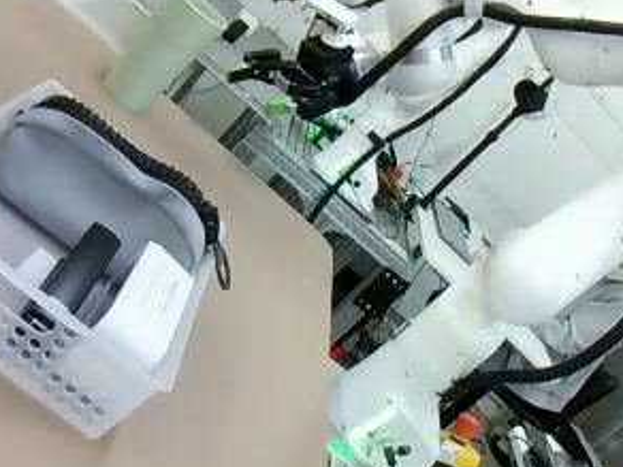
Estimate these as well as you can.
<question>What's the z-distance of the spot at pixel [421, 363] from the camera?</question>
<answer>Roughly 40.5in</answer>
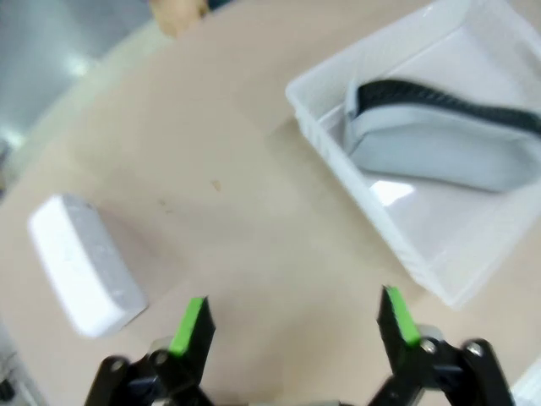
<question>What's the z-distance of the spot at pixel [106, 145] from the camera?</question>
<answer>Roughly 12.6in</answer>
